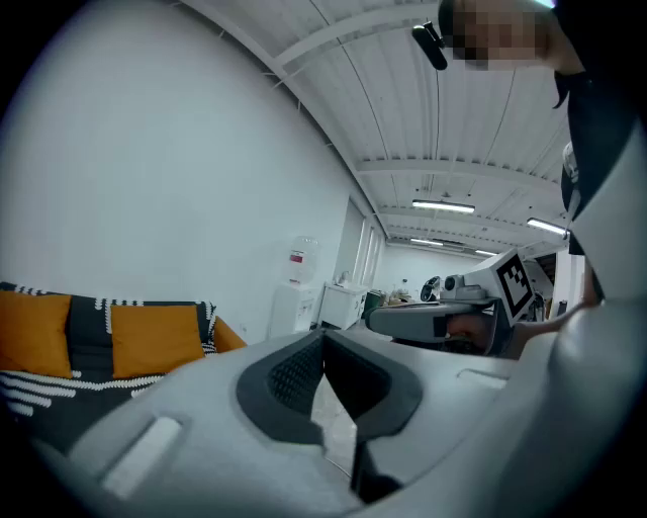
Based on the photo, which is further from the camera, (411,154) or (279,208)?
(411,154)

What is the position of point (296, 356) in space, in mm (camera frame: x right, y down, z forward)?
(-15, 56, 76)

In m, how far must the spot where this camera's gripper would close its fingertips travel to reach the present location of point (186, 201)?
1.260

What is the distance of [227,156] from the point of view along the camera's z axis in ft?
3.247

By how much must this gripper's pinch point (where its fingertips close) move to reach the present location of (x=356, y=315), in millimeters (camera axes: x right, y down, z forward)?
(610, 1053, 2625)

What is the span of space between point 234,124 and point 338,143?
5.062 feet

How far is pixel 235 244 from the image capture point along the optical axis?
1.178 m

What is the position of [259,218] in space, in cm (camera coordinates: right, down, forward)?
(-60.2, -36.2, 135.0)

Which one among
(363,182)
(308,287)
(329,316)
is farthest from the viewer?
(363,182)

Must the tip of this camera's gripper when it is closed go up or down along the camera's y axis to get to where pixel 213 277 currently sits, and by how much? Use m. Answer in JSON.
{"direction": "down", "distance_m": 0.114}

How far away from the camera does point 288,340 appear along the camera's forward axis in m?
0.090

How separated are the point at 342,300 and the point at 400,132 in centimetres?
270.1

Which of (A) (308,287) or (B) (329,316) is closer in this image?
(A) (308,287)

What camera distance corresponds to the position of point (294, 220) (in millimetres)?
1743

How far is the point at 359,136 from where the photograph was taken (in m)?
1.963

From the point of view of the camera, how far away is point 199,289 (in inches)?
37.56

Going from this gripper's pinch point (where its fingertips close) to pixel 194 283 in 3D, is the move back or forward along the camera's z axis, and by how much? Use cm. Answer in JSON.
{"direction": "forward", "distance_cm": 81.1}

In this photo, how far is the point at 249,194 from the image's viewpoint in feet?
4.012

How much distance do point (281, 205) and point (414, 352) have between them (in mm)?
1674

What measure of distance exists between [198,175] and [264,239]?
30.98 inches

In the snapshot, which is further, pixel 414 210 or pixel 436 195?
pixel 414 210

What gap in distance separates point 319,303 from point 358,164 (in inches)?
102.68

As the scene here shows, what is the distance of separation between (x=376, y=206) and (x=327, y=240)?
2.477 metres

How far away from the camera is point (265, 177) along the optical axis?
1329 millimetres

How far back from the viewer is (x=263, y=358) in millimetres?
67

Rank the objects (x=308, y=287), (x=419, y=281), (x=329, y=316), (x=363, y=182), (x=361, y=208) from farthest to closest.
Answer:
(x=419, y=281)
(x=361, y=208)
(x=363, y=182)
(x=329, y=316)
(x=308, y=287)

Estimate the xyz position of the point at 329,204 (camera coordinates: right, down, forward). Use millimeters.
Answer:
(87, -811, 2322)
